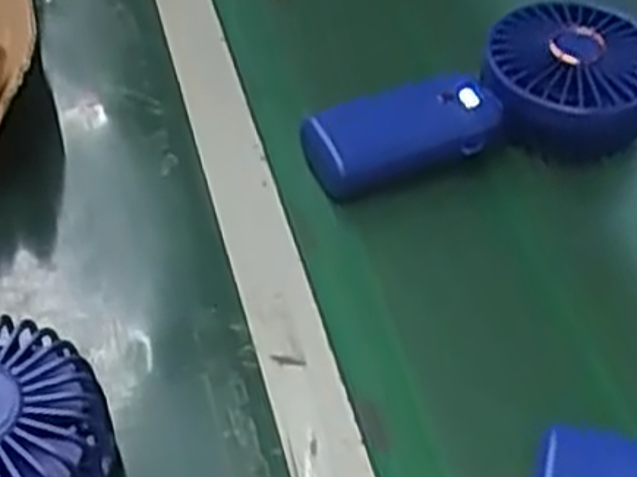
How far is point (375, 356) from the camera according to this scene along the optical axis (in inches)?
21.78

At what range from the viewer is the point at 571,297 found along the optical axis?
1.857 feet

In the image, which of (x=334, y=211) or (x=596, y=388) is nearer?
(x=334, y=211)

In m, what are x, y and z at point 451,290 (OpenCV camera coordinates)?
(0.067, 0.026, 0.543)

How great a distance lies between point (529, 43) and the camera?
53.5 cm

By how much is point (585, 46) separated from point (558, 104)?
0.039 meters

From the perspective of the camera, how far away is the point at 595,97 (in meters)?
0.529

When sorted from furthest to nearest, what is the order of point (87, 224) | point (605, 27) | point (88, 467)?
point (605, 27) > point (87, 224) > point (88, 467)

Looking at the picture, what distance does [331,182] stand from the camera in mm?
484

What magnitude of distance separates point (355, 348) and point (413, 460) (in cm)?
8.0

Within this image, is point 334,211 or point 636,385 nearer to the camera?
point 334,211

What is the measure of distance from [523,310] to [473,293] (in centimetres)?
3.1

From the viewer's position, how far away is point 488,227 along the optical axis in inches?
21.12

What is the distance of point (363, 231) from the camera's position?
50.7cm

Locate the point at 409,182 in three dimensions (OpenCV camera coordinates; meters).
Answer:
(0.043, -0.027, 0.507)

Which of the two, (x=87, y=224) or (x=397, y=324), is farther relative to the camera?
(x=397, y=324)

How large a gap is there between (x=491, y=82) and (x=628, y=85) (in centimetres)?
7.4

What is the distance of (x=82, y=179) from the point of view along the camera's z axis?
493mm

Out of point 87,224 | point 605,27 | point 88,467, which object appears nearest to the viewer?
point 88,467

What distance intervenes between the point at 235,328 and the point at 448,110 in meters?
0.153

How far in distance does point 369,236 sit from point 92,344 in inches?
5.96

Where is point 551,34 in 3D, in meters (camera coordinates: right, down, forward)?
(0.118, -0.103, 0.542)

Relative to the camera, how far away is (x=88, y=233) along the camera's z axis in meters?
0.486
